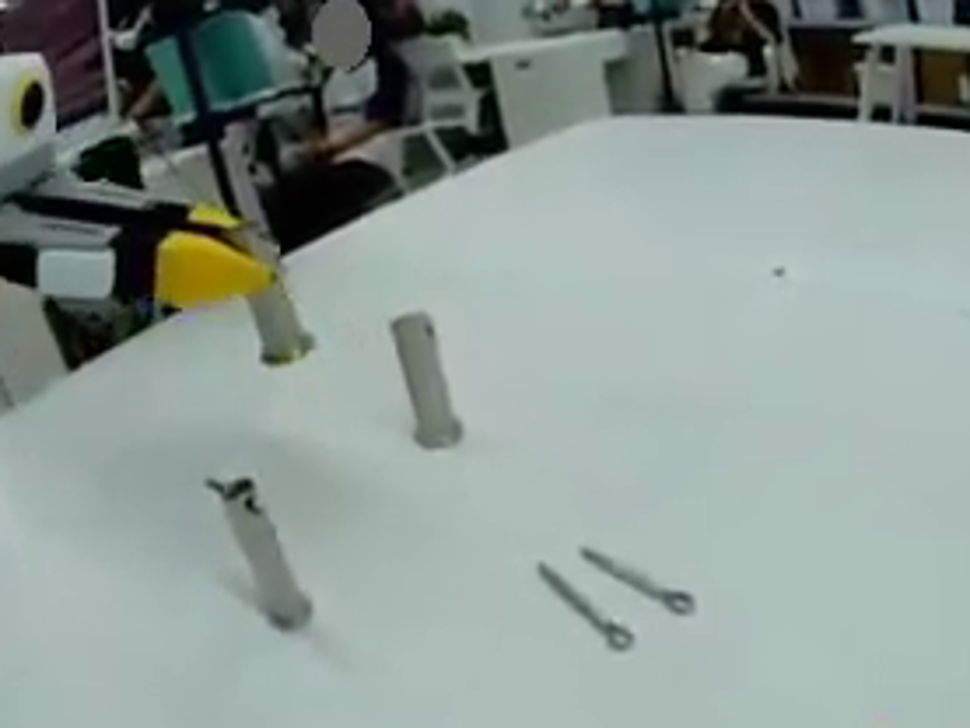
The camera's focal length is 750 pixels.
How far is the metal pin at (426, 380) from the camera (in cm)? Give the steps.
True span ≈ 6.8 cm
Endpoints: (412, 312), (441, 446)
Apparent span = √((441 - 412)² + (446 - 312)²) = 137 px
Depth = focal length · true span / apparent span = 750 · 6.8 / 137 = 37.2 cm
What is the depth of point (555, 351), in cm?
42.2
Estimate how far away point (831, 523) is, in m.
0.246
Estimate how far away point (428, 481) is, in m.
0.342
